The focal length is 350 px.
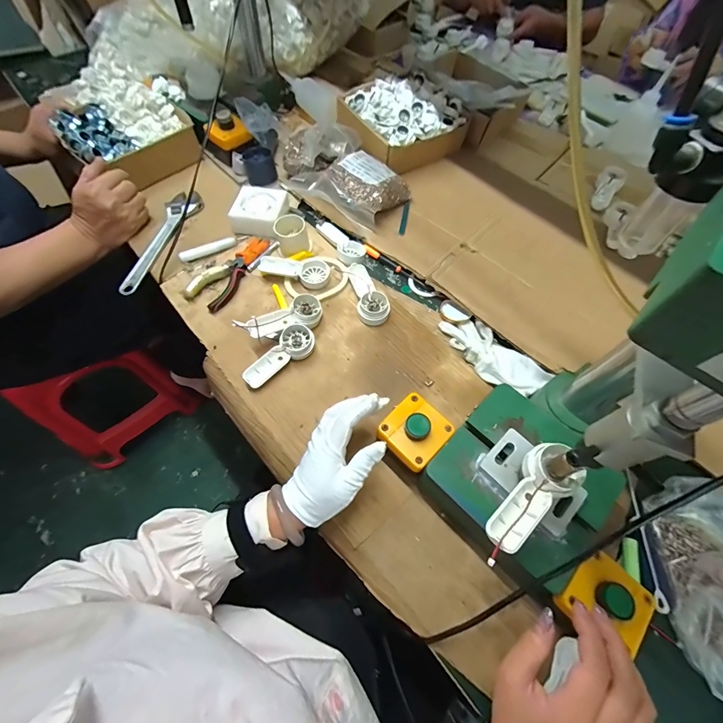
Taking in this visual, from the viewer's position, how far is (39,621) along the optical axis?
8.40 inches

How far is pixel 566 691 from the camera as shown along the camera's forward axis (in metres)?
0.247

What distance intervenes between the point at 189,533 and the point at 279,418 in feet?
0.528

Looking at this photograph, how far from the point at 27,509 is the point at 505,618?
1.306 meters

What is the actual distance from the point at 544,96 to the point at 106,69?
107.9 cm

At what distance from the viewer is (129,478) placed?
1085 mm

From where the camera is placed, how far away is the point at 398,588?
0.373m

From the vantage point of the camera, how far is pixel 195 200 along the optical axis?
638 mm

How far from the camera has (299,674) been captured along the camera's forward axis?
0.310 metres

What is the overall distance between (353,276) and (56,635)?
496 mm

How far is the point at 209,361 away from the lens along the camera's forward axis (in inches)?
19.88

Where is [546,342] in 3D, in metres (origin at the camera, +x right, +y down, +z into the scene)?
(0.269, -0.028, 0.509)

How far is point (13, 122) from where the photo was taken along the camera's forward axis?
0.952 metres

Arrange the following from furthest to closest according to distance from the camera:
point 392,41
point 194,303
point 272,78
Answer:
point 392,41, point 272,78, point 194,303

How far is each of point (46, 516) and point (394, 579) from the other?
1185 mm

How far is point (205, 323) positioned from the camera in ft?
1.719

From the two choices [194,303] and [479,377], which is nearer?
[479,377]

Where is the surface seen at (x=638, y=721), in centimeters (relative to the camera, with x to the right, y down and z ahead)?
(19.1, 24.9, 24.1)

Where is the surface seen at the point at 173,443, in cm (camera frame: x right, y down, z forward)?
(-60.8, 26.4, 112.8)

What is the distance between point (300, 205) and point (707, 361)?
25.94 inches

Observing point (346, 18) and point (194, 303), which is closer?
point (194, 303)

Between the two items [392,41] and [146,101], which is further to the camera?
[392,41]

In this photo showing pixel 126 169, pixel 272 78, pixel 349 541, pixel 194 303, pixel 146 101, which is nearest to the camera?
pixel 349 541
